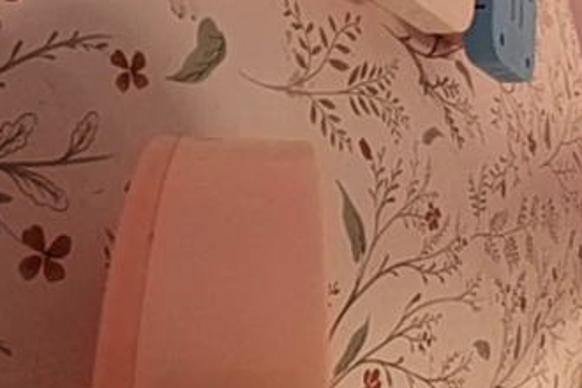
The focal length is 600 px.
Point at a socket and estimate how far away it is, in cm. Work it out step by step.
Position in the image: (208, 353)
Endpoints: (97, 342), (327, 342)
Apparent span = 327 - 97 = 230 px
Physical span ≈ 2.9 cm
Depth = focal length × physical span / apparent span = 600 × 2.9 / 230 = 7.6 cm
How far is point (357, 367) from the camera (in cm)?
20.7
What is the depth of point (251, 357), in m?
0.069
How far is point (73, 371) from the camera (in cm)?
13.4
